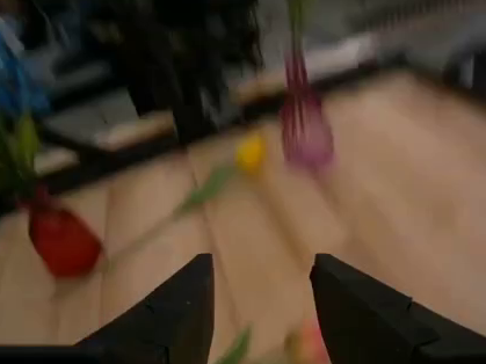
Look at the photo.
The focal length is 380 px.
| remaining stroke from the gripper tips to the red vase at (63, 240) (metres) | 0.285 |
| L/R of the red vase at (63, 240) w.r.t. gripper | left |
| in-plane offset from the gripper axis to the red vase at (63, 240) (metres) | left by 0.201, then down by 0.130 |
